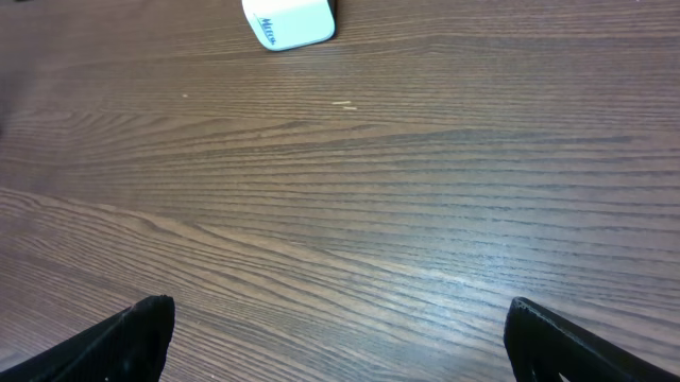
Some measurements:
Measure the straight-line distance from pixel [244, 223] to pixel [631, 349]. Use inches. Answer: 11.5 in.
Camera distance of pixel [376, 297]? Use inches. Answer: 10.2 in.
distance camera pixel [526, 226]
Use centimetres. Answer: 24.4 cm.
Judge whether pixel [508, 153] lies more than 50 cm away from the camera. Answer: No.
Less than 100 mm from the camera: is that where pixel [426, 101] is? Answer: No.
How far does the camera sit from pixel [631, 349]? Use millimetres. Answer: 201 mm.
